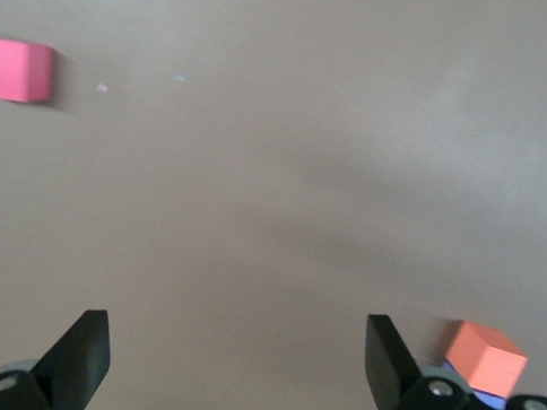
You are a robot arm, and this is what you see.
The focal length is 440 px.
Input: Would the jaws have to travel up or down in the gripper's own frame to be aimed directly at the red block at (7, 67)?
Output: up
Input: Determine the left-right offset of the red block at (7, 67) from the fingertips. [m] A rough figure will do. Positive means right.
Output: -0.25
